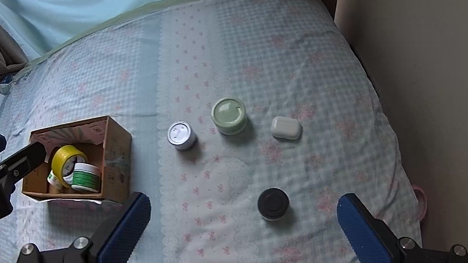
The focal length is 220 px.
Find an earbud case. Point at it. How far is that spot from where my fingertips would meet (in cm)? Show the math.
Where the fingertips would meet: pixel (243, 194), depth ≈ 12.9 cm
Earbud case: pixel (286, 127), depth ≈ 42.9 cm
Forward = object depth − fingertip depth = 42.9 − 12.9 = 30.0 cm
Right of the fingertips ≈ 8.6 cm
Down from the fingertips ≈ -4.6 cm
Distance = √(forward² + right² + down²) = √(30.0² + 8.6² + (-4.6)²) = 31.5 cm
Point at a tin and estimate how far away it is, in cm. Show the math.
Location: (182, 135)
Edge pixels: (172, 123), (189, 148)
Apparent size = √((189 − 172)² + (148 − 123)²) = 30 px
Physical size ≈ 6.2 cm
Distance from the camera = focal length × physical size / apparent size = 220 × 6.2 / 30 = 45.5 cm
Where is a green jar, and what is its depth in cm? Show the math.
Location: (230, 115)
Edge pixels: (225, 98), (233, 135)
Apparent size = √((233 − 225)² + (135 − 98)²) = 38 px
Physical size ≈ 7.6 cm
Distance from the camera = focal length × physical size / apparent size = 220 × 7.6 / 38 = 44.0 cm
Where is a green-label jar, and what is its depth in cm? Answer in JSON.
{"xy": [86, 175], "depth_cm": 38.6}
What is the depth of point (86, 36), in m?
0.661
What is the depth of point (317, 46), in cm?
52.6
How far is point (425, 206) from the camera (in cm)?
40.7
